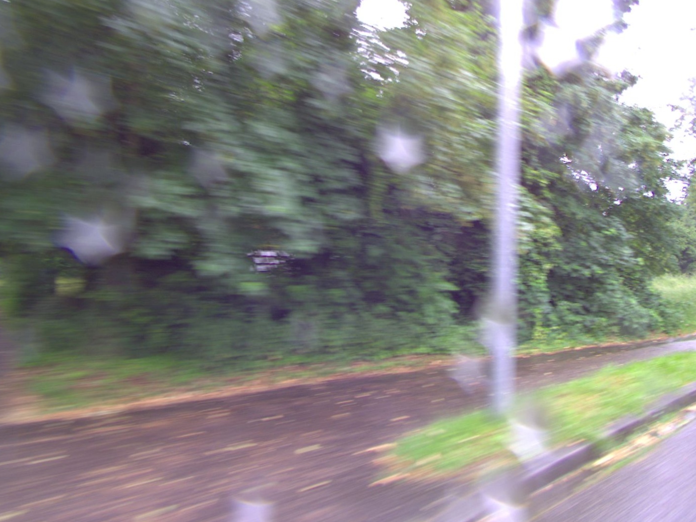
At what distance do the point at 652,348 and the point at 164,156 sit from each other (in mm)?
12910

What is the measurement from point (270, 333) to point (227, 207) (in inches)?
113

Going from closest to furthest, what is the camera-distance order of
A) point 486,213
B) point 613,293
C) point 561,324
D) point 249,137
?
point 249,137
point 486,213
point 561,324
point 613,293

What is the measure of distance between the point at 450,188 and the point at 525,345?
245 inches

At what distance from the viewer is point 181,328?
8710mm

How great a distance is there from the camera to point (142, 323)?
8898 mm

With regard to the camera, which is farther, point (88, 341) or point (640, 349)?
point (640, 349)

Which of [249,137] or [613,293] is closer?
[249,137]

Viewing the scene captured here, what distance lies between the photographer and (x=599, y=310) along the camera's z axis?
1464cm

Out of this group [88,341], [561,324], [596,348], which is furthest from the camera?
[561,324]

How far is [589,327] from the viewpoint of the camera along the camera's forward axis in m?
14.3

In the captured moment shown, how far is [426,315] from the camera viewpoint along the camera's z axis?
9920 millimetres

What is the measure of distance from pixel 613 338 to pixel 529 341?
351cm

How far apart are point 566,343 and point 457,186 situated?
7.56 meters

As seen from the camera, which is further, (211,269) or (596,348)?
(596,348)

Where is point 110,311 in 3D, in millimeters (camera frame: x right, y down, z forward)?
(-4161, 852, 8982)

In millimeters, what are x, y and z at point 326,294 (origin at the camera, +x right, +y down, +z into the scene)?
(-390, 623, 9457)

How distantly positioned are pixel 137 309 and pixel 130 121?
383 centimetres

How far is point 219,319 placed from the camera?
341 inches

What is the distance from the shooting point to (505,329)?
11.1 meters

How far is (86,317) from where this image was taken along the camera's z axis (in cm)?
835

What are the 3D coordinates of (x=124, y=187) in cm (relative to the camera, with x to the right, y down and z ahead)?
(-316, -101, 724)

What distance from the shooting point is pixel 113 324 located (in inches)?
322
